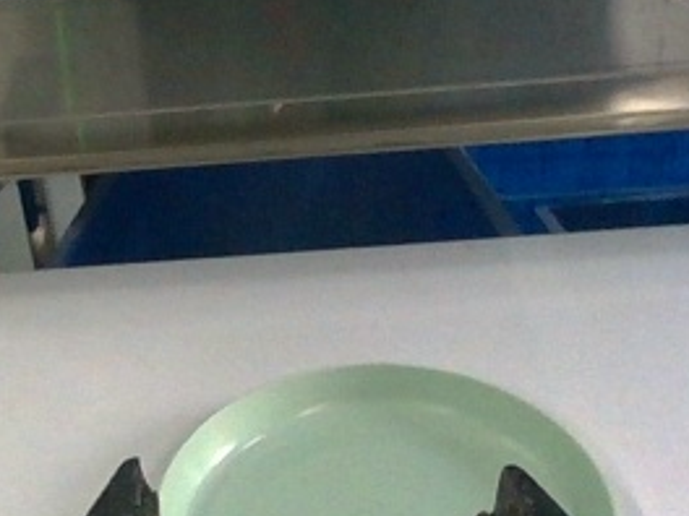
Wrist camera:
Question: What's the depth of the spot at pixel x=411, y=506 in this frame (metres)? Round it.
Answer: Somewhere near 0.45 metres.

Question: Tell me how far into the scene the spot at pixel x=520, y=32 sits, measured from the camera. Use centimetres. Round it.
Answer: Maybe 55 centimetres.

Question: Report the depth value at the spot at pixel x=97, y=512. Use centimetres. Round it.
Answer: Close to 8 centimetres.

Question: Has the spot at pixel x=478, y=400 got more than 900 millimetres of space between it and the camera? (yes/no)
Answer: No

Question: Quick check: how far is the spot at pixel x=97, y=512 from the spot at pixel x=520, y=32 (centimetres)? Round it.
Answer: Looks like 50 centimetres.

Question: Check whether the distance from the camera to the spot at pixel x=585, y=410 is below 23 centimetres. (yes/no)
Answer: No

